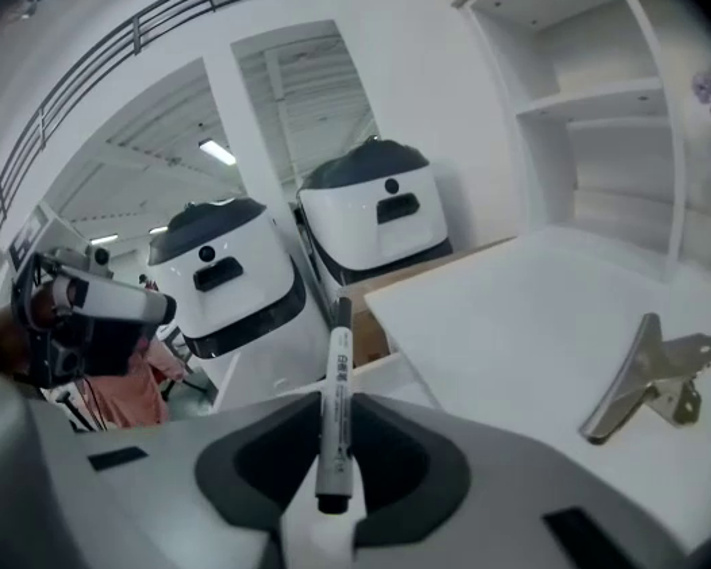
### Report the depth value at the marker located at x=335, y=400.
Maybe 105 mm.

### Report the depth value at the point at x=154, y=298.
Maybe 111 mm.

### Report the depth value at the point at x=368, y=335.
Maybe 481 mm.

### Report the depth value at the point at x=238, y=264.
Maybe 620 mm.

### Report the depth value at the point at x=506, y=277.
Maybe 256 mm.

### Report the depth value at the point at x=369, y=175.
Maybe 614 mm.

